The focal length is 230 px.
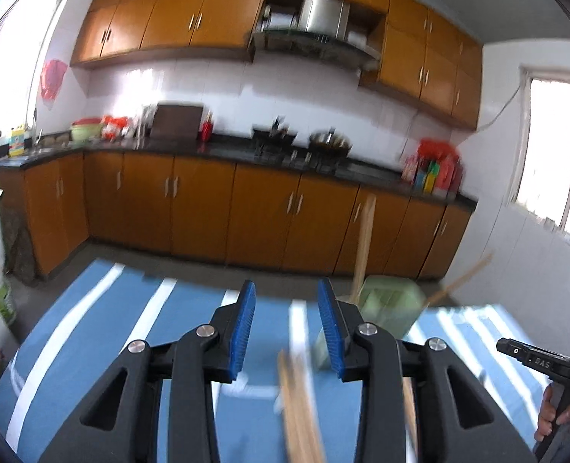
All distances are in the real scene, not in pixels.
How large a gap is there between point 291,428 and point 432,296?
1919 millimetres

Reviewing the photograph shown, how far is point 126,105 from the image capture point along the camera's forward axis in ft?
4.899

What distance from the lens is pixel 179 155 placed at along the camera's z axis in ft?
4.008

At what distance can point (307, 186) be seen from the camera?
137.9cm

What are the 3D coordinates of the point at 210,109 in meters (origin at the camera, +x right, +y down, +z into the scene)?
(-0.596, -0.970, 1.621)

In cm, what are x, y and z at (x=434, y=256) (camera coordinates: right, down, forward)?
(126.9, 21.5, 169.8)

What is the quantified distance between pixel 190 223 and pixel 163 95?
1.157m

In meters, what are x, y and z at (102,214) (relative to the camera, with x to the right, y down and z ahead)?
(-1.320, -0.111, 1.311)

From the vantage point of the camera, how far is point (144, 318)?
0.333 metres

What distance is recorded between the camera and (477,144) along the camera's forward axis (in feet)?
4.854

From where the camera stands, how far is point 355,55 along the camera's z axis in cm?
120.4

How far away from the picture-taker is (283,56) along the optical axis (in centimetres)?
149.1

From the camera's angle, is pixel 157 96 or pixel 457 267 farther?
pixel 457 267

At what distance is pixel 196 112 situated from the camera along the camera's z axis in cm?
157.5

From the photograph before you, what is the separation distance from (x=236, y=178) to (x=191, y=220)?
39.8 centimetres

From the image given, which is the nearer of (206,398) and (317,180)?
(206,398)

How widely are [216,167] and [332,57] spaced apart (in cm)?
119.3

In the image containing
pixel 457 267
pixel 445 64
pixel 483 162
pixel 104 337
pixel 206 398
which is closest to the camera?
pixel 206 398

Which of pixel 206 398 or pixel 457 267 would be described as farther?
pixel 457 267

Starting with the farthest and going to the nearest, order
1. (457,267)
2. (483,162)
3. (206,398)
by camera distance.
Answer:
(457,267), (483,162), (206,398)

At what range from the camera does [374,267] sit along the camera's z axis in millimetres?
1684

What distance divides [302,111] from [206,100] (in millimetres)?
782

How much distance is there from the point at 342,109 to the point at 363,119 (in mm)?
206
